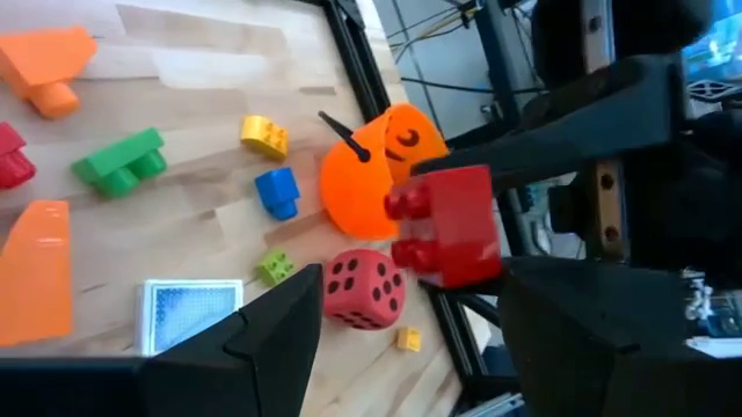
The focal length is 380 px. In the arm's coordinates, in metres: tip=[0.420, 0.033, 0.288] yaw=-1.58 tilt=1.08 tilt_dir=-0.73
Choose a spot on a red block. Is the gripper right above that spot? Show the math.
Red block: at (446, 247)
Spot straight below the gripper: (408, 277)
Offset right in the image ≈ -0.002 m
Offset up in the image ≈ 0.006 m
Image right, in the arm's axes = (cos(yaw), sin(yaw)) = (cos(-1.58), sin(-1.58)) = (-0.009, -1.000)
Image up, in the arm's axes = (-sin(yaw), cos(yaw)) = (1.000, -0.009)
Move = offset right × image right + offset up × image up = -0.002 × (-0.009, -1.000) + 0.006 × (1.000, -0.009) = (0.006, 0.002) m
New position = tip + move = (0.420, 0.033) + (0.006, 0.002) = (0.426, 0.035) m
Length of the move = √(0.006² + 0.002²) = 0.006 m
Lined up (within 0.02 m)? 0.006 < 0.02, so yes
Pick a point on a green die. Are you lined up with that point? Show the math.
Green die: at (274, 270)
Spot straight below the gripper: (408, 277)
Offset right in the image ≈ 0.154 m (as if seen from straight overhead; perspective puts the point's pixel left of the landing spot)
Offset up in the image ≈ 0.071 m
Image right, in the arm's axes = (cos(yaw), sin(yaw)) = (cos(-1.58), sin(-1.58)) = (-0.009, -1.000)
Image up, in the arm's axes = (-sin(yaw), cos(yaw)) = (1.000, -0.009)
Move = offset right × image right + offset up × image up = 0.154 × (-0.009, -1.000) + 0.071 × (1.000, -0.009) = (0.070, -0.155) m
New position = tip + move = (0.420, 0.033) + (0.070, -0.155) = (0.490, -0.122) m
Length of the move = √(0.070² + (-0.155)²) = 0.170 m
Lined up (within 0.02 m)? 0.170 ≥ 0.02, so no
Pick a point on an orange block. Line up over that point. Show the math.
Orange block: at (44, 56)
Spot straight below the gripper: (408, 277)
Offset right in the image ≈ -0.081 m
Offset up in the image ≈ 0.191 m
Image right, in the arm's axes = (cos(yaw), sin(yaw)) = (cos(-1.58), sin(-1.58)) = (-0.009, -1.000)
Image up, in the arm's axes = (-sin(yaw), cos(yaw)) = (1.000, -0.009)
Move = offset right × image right + offset up × image up = -0.081 × (-0.009, -1.000) + 0.191 × (1.000, -0.009) = (0.192, 0.079) m
New position = tip + move = (0.420, 0.033) + (0.192, 0.079) = (0.612, 0.112) m
Length of the move = √(0.192² + 0.079²) = 0.208 m
Lined up before the move (within 0.02 m)? 0.208 ≥ 0.02, so no
